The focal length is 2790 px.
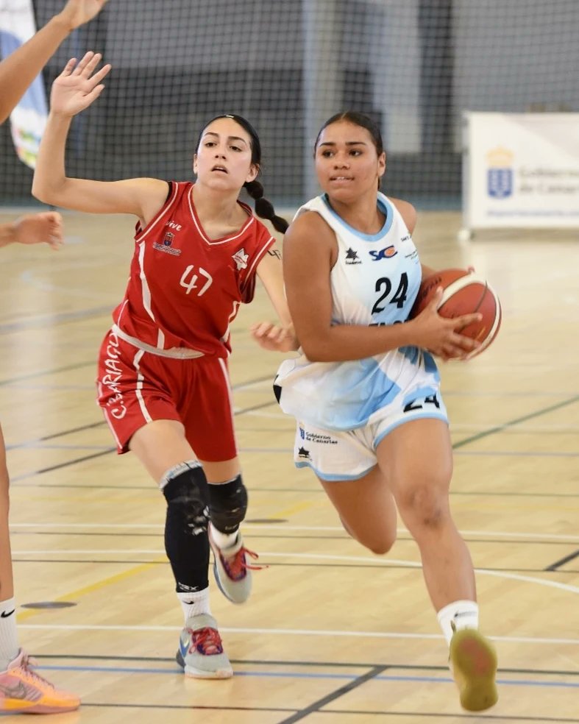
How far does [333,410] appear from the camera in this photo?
294 inches

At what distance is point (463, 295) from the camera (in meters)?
7.46

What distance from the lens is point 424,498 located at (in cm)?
680

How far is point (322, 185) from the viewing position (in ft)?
24.5

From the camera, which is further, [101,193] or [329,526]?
[329,526]

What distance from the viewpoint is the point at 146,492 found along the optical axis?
476 inches

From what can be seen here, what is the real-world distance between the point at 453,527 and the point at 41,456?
6791 millimetres

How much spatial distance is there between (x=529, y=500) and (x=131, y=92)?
105 feet

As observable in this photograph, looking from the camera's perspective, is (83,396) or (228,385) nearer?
(228,385)

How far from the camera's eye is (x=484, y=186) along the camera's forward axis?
1282 inches

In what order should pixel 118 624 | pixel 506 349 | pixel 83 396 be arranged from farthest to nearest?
pixel 506 349
pixel 83 396
pixel 118 624

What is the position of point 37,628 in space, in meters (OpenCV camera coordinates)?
(-0.76, 0.80, 8.40)

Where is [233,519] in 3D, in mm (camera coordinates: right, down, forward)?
(-177, 499, 8803)

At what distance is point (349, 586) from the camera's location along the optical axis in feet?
30.2

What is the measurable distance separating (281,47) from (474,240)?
32.3ft

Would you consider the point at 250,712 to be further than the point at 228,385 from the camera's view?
No

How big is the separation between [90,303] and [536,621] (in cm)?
1671

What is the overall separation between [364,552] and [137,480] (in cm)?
269

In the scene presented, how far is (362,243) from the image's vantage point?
738 centimetres

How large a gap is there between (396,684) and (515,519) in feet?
12.0

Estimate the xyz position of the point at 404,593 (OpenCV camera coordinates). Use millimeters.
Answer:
(372, 749, 9021)

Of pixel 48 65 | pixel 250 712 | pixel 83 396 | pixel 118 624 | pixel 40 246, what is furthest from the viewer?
pixel 48 65

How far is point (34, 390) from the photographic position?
1692 cm
